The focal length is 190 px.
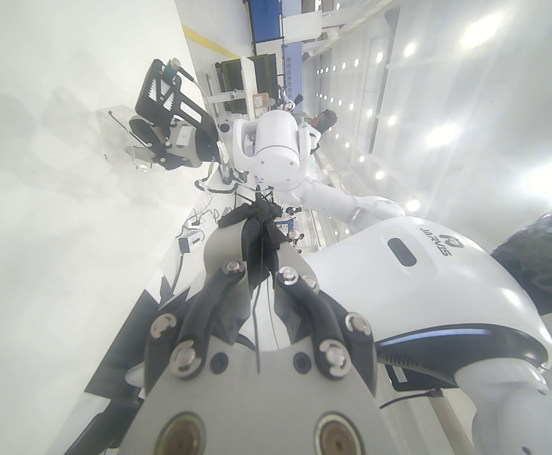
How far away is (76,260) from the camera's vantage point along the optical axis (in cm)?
24.9

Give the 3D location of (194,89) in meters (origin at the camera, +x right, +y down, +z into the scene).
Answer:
(-0.227, -0.438, 0.617)

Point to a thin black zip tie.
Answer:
[254, 315]

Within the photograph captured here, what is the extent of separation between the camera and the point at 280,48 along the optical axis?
5.06 meters

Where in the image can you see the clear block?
(113,125)

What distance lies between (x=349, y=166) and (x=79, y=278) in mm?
6429

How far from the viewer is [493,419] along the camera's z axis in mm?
237

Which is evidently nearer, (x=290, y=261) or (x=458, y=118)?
(x=290, y=261)

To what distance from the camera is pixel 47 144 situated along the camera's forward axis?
0.23 meters

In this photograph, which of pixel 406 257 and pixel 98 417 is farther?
pixel 98 417

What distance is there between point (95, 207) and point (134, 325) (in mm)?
517

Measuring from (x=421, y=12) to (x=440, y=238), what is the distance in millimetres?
5609

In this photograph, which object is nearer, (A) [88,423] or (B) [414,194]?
(A) [88,423]

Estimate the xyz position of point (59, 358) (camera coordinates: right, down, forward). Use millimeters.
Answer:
(-239, 154, 224)

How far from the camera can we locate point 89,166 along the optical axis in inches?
10.84

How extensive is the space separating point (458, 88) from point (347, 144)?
274.8 centimetres

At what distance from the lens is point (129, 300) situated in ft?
1.05

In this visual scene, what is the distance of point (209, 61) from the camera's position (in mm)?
2463

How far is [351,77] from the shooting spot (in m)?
5.28
